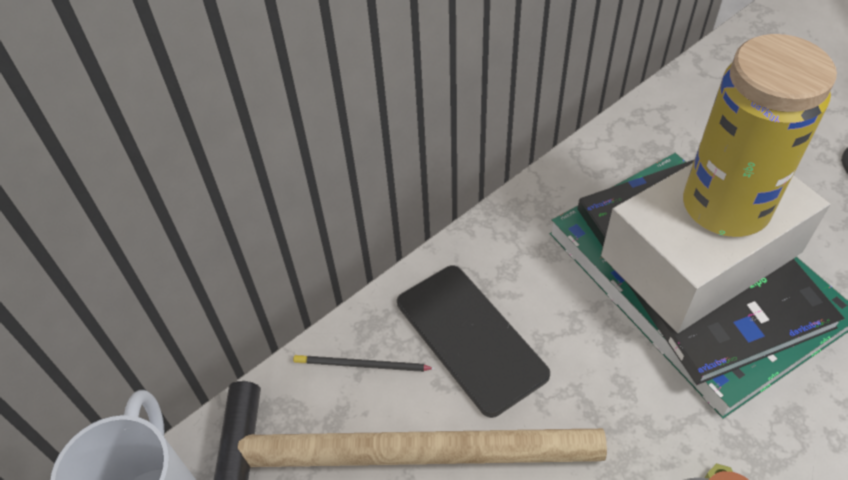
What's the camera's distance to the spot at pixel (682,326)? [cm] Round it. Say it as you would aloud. Sixty-three centimetres
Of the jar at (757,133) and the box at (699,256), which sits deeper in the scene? The box
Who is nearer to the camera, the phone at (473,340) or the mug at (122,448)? The mug
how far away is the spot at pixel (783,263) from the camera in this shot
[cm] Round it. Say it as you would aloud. Sixty-seven centimetres
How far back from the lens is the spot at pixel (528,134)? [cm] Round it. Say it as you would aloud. One hundred ten centimetres
